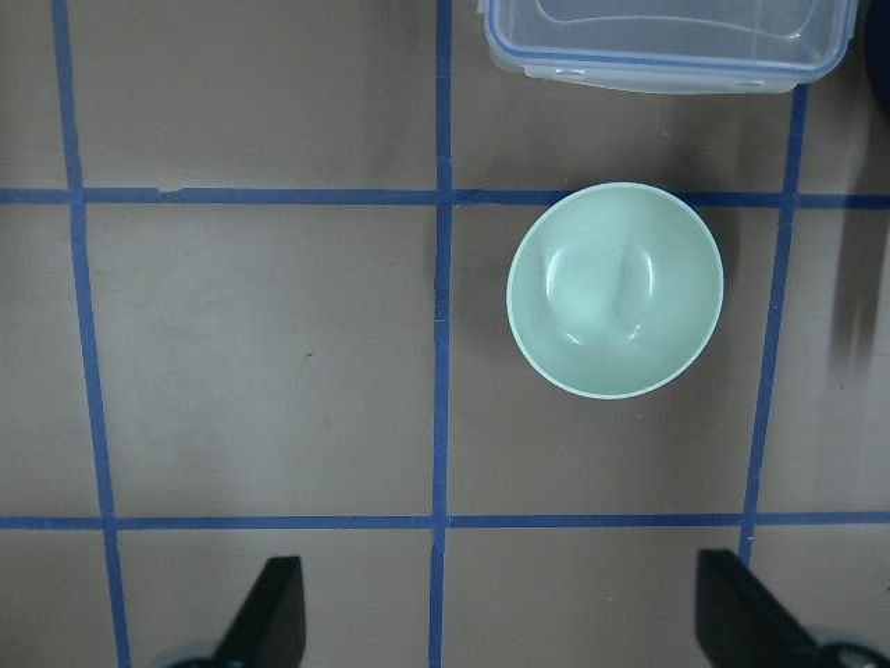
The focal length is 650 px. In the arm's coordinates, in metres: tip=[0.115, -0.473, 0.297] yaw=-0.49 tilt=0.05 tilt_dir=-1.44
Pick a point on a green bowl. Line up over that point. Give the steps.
Green bowl: at (616, 272)
Spot straight below the gripper: (453, 351)
Gap right in the image ≈ 0.114 m
Gap up in the image ≈ 0.054 m
Image right, in the arm's axes = (cos(yaw), sin(yaw)) = (cos(-0.49), sin(-0.49)) = (0.882, -0.471)
Image up, in the arm's axes = (-sin(yaw), cos(yaw)) = (0.471, 0.882)
Move = gap right × image right + gap up × image up = 0.114 × (0.882, -0.471) + 0.054 × (0.471, 0.882) = (0.126, -0.006) m
Goal = tip + move = (0.115, -0.473) + (0.126, -0.006) = (0.241, -0.479) m
Distance to move = √(0.126² + (-0.006)²) = 0.126 m
Lined up before the move (within 0.02 m)? 0.126 ≥ 0.02, so no
